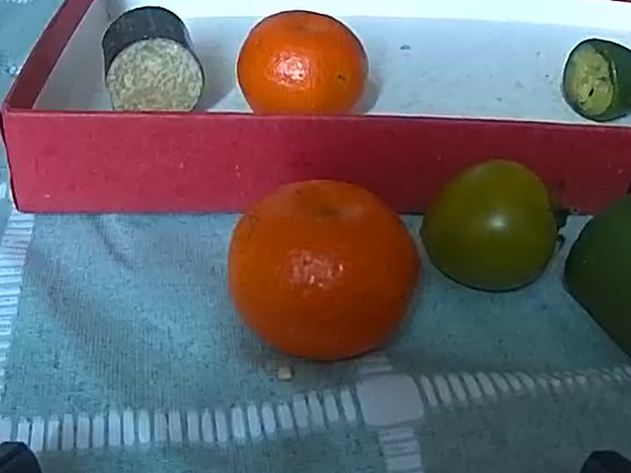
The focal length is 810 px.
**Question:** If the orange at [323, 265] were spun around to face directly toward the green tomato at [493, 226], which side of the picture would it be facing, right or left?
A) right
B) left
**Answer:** A)

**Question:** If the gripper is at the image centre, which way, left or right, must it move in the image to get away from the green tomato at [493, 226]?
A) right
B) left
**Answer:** B)

